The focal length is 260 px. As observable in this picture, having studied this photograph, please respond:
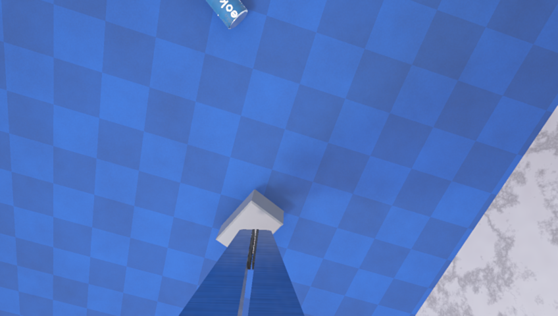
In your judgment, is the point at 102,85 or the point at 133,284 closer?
the point at 102,85

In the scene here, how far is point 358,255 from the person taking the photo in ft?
0.67

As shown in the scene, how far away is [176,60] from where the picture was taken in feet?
0.52

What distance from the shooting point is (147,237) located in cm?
20.5

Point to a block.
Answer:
(251,218)

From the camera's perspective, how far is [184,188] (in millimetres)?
189

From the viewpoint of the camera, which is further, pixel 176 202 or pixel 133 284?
pixel 133 284

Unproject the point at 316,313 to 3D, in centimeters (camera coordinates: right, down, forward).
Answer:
(3.3, 13.7, 22.6)

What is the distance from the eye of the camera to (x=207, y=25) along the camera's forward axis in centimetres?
15.2

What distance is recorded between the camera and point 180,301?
0.745 ft

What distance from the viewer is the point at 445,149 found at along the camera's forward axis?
17.2 cm

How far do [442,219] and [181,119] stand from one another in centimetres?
20.0

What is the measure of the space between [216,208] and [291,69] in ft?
0.37

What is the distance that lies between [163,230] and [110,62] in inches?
4.92

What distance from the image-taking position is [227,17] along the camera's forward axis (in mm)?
138

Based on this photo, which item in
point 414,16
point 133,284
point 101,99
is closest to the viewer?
point 414,16

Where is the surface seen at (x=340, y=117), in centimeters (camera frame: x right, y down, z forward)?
(4.0, -2.6, 16.7)

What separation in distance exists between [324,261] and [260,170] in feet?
0.30
